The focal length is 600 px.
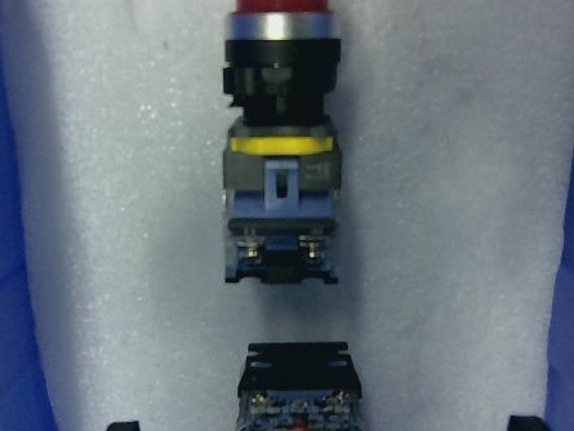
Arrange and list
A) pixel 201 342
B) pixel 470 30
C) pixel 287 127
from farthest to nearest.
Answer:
pixel 201 342 > pixel 470 30 > pixel 287 127

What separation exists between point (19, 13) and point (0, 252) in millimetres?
68

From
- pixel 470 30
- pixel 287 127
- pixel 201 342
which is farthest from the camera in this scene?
pixel 201 342

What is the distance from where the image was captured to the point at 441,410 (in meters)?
0.196

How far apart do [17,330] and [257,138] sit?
10.0cm

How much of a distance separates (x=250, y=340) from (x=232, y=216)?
0.058 meters

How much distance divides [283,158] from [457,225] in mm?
67

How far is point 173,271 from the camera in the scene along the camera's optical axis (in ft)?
0.600

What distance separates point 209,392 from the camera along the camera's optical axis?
0.633 feet

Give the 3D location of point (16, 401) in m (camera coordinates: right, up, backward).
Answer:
(-0.082, -0.057, -0.179)

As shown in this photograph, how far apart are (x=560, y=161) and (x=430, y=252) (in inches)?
1.80

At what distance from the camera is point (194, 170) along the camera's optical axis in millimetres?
176

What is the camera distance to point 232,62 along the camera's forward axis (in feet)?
0.468

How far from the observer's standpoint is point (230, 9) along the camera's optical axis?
0.548 ft

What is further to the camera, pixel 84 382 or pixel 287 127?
pixel 84 382

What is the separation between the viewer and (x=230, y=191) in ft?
0.478

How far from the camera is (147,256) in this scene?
18.2 cm

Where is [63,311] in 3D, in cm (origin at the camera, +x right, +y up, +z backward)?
(-7.0, -3.0, -18.5)

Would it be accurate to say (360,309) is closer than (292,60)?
No

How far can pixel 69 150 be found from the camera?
17.4 centimetres

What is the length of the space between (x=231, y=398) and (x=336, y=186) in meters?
0.088

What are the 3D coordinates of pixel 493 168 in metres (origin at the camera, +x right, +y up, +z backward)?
(0.061, 0.014, -0.177)

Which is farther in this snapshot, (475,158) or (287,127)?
(475,158)
